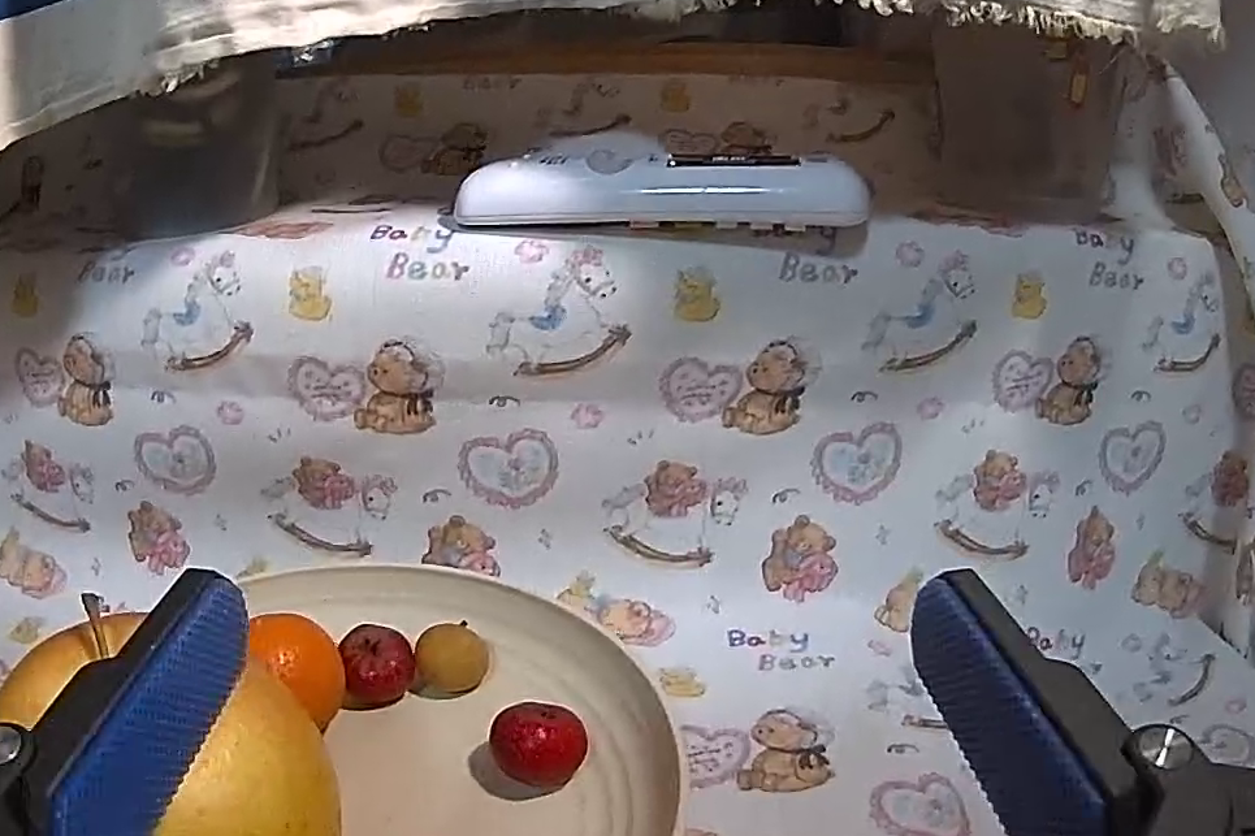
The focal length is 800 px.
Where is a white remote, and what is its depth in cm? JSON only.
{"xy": [600, 178], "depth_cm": 25.8}
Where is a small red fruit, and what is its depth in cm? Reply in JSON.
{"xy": [535, 741], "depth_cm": 19.7}
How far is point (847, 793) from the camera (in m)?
0.196
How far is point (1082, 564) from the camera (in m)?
0.276
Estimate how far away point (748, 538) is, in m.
0.295
